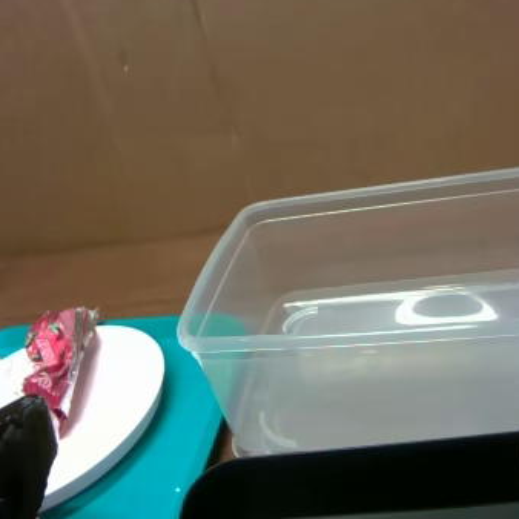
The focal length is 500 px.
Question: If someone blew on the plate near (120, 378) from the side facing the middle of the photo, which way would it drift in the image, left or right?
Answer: left

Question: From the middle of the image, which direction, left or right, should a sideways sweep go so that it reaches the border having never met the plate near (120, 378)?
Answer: right

